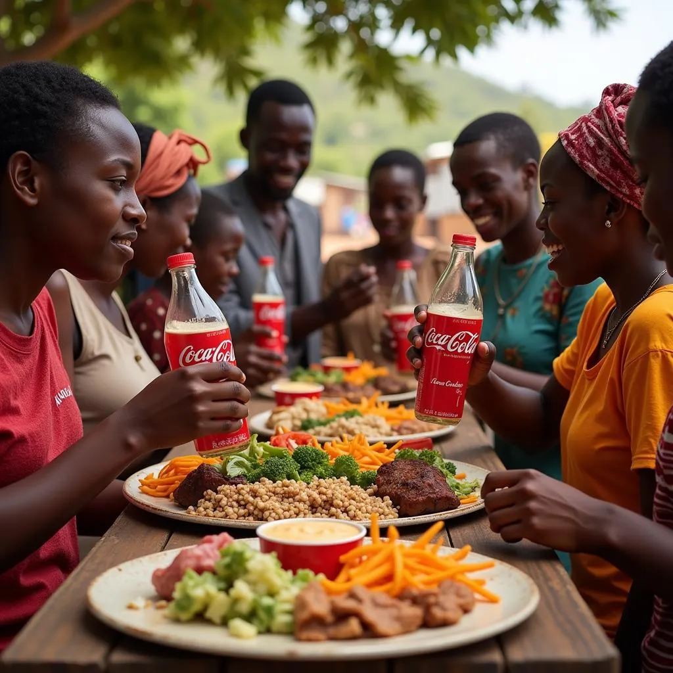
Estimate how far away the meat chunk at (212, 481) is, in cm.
242.4
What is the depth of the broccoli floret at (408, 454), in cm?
274.8
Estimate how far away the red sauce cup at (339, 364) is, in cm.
494.5
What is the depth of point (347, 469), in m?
2.600
